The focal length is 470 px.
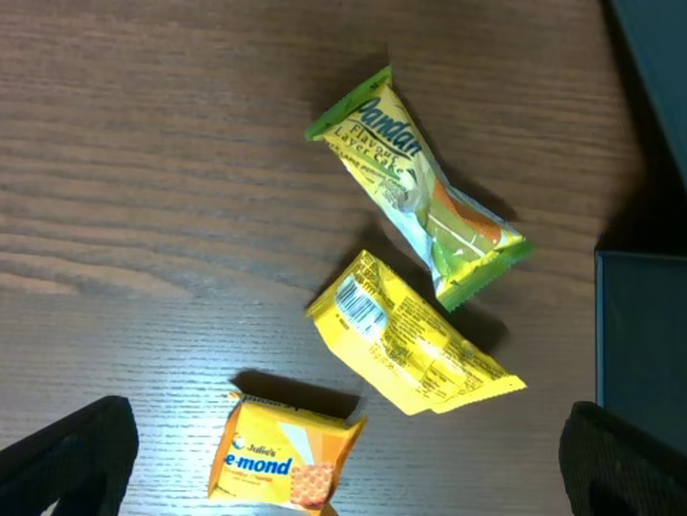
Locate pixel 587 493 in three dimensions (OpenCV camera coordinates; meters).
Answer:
(0.045, 0.043, 0.084)

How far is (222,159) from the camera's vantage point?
0.807 ft

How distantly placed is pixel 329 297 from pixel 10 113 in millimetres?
188

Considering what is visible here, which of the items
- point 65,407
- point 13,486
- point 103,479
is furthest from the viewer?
point 65,407

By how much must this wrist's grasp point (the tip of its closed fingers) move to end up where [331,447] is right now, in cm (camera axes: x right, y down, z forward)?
(-0.6, 6.4, 14.3)

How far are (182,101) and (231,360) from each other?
0.460 ft

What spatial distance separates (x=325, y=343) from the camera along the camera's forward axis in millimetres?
259

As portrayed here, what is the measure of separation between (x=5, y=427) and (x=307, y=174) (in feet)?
0.700

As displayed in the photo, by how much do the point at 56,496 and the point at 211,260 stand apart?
7.24 inches

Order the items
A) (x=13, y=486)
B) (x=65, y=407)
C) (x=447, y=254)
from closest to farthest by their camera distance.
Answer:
(x=13, y=486) < (x=447, y=254) < (x=65, y=407)

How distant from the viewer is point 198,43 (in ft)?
0.788

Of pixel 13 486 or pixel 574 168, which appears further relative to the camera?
pixel 574 168

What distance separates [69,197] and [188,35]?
10.4cm

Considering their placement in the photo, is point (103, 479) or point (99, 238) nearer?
point (103, 479)

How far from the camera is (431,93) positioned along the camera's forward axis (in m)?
0.251

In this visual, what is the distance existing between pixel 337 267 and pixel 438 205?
6.7cm

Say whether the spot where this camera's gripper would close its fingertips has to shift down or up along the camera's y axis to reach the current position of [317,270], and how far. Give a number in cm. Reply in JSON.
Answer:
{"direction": "up", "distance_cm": 2.7}

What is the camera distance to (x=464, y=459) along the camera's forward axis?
0.890ft

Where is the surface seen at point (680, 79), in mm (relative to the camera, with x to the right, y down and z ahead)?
(163, -86, 221)

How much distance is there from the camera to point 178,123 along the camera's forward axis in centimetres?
24.3

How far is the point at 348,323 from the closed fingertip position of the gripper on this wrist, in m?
0.135

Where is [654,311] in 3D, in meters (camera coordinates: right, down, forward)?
(0.149, 0.026, 0.220)

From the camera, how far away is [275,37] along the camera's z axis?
24.3cm

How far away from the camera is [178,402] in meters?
0.256

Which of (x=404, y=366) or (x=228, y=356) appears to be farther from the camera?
(x=228, y=356)

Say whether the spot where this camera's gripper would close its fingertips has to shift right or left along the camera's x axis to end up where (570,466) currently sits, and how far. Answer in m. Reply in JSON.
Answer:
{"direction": "right", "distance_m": 0.045}

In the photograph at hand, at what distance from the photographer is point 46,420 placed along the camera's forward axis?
0.824ft
